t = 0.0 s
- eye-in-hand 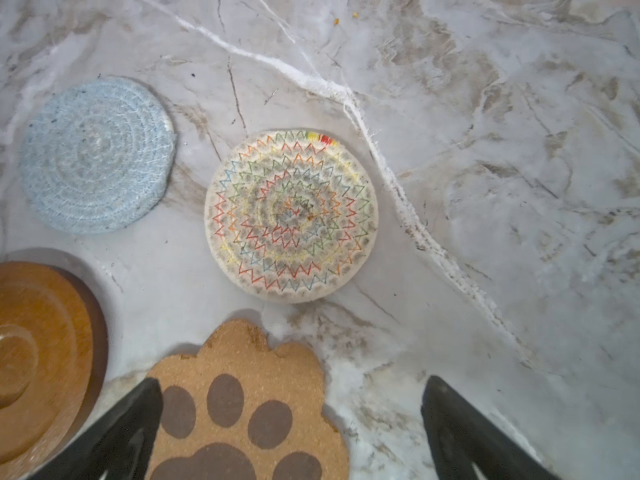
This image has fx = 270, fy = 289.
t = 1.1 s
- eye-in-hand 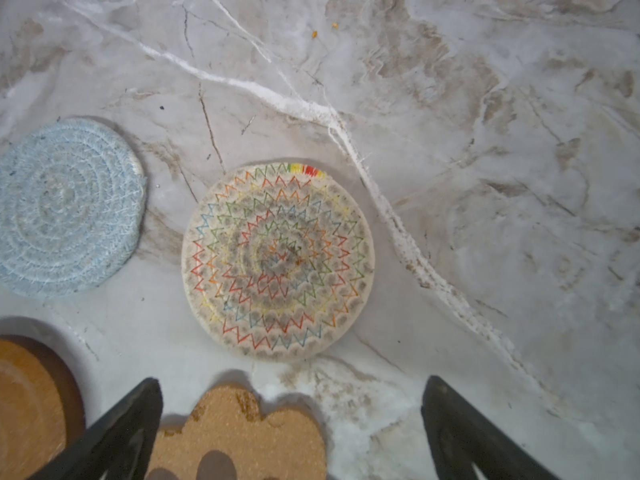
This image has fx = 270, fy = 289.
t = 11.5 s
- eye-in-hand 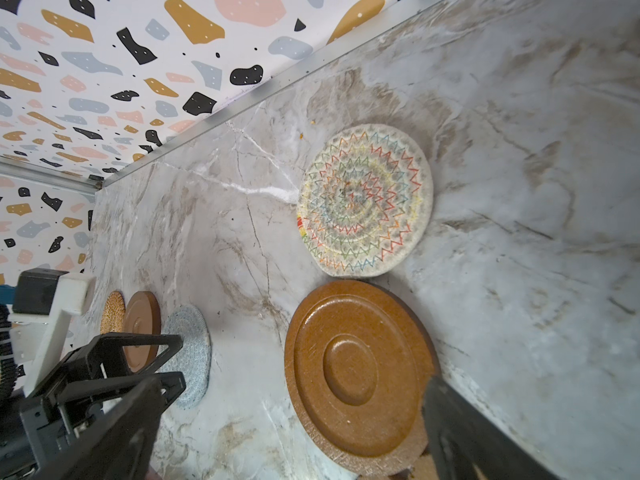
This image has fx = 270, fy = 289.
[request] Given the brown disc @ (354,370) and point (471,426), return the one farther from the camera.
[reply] It would be the brown disc @ (354,370).
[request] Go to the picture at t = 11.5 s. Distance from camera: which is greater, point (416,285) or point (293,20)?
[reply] I'd go with point (293,20).
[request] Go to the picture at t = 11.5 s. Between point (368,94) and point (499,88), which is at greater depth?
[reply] That's point (368,94).
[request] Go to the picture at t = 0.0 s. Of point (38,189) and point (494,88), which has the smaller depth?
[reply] point (38,189)
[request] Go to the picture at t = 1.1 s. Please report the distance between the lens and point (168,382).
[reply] I'd say 5 inches.
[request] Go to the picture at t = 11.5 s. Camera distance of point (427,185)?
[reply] Somewhere near 7 inches.
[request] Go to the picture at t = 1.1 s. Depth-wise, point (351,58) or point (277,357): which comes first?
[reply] Point (277,357) sits closer.
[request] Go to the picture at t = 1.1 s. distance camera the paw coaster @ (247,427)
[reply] I'd estimate 5 inches.
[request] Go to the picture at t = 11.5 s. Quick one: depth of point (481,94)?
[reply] The depth is 7 inches.
